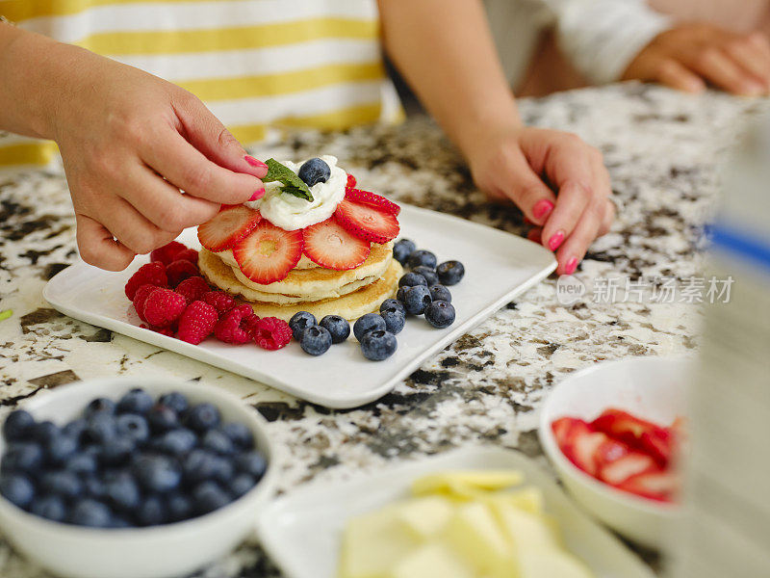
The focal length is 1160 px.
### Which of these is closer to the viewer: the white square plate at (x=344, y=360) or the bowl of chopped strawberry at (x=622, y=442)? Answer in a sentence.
From the camera's viewpoint, the closer of the white square plate at (x=344, y=360) and the bowl of chopped strawberry at (x=622, y=442) is the bowl of chopped strawberry.

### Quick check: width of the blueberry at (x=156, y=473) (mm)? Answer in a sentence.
The physical width of the blueberry at (x=156, y=473) comes out to 14 mm.

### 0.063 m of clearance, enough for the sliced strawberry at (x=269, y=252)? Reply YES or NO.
YES

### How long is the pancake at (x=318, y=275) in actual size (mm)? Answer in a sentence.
The object referred to as the pancake at (x=318, y=275) is roughly 101 mm long.

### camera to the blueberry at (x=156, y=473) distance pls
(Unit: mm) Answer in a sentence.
In this image, the depth of the blueberry at (x=156, y=473) is roughly 447 mm.

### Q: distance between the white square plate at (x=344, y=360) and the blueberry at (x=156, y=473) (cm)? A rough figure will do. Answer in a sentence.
The blueberry at (x=156, y=473) lies at a distance from the white square plate at (x=344, y=360) of about 16 cm.

